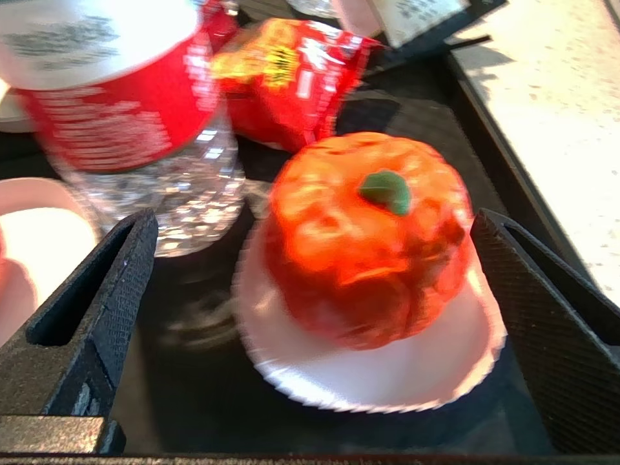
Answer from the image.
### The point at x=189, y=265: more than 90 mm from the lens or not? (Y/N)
Y

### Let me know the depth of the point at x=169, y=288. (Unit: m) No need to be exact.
approximately 0.19 m

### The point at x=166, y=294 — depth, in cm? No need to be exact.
approximately 19 cm

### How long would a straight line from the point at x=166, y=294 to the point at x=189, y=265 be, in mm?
approximately 17 mm

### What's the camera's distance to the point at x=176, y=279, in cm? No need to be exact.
approximately 19 cm

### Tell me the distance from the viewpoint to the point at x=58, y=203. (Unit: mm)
approximately 218 mm

